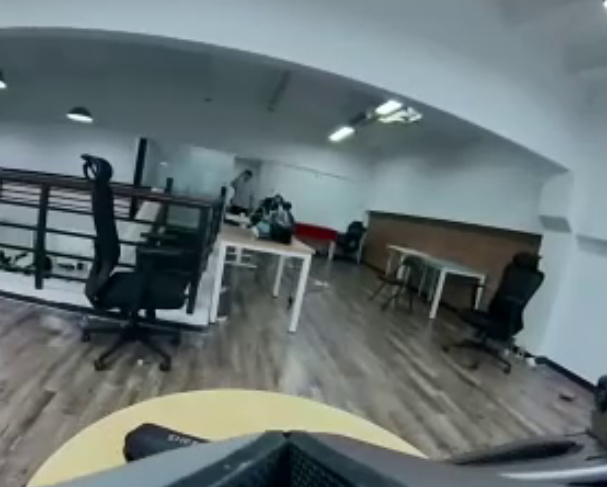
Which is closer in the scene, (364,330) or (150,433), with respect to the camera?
(150,433)

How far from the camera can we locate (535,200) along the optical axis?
380.9 cm

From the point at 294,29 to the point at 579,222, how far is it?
11.279ft

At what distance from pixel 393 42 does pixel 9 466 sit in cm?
349.8

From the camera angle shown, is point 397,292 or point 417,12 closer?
point 417,12

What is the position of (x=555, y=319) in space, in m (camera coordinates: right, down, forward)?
(2.847, 0.800, 3.190)

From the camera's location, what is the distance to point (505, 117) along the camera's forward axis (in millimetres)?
2836

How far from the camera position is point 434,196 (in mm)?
5899

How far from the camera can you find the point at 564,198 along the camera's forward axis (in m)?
3.141

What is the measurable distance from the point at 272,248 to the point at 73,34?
7.655 feet

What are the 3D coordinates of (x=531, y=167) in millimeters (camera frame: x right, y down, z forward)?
(3024, -1043, 3941)

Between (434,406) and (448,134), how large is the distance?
496.0cm

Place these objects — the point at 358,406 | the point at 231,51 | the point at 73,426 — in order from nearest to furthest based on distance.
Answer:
the point at 73,426
the point at 358,406
the point at 231,51

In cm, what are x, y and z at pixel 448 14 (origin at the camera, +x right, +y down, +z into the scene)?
(130.8, -207.7, 258.5)

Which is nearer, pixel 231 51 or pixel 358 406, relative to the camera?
pixel 358 406

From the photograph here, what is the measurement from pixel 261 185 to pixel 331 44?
133.64 inches

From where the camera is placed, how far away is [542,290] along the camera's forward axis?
3389mm

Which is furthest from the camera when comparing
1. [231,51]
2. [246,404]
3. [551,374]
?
[551,374]

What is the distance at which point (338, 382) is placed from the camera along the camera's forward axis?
211.0 centimetres

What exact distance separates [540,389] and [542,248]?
1711 mm

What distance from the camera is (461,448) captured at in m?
1.576

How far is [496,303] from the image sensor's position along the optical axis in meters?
3.144

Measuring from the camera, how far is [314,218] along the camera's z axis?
586.5 cm
